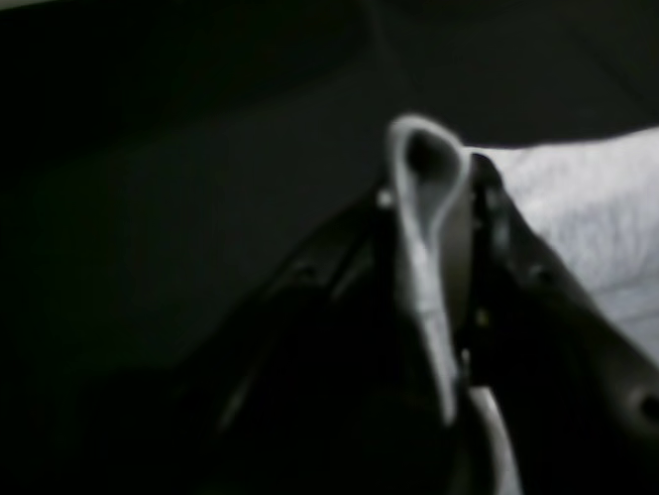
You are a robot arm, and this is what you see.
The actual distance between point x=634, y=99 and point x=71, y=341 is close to 40.1 cm.
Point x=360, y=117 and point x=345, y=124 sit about 1.2 cm from each other.
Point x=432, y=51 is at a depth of 40.6 cm.
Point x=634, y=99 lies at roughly 37.4 cm from the camera.
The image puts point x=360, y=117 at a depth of 37.7 cm.
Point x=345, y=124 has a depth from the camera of 37.4 cm.
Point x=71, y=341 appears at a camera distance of 30.8 cm.
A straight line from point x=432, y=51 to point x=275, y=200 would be 17.7 cm long.
